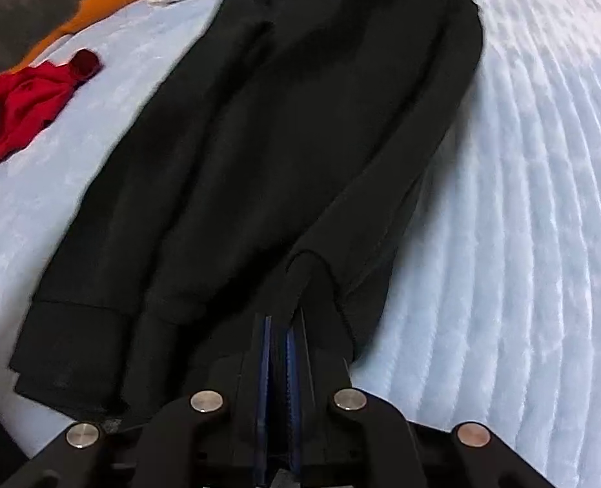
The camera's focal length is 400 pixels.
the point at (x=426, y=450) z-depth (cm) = 7.1
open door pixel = not in view
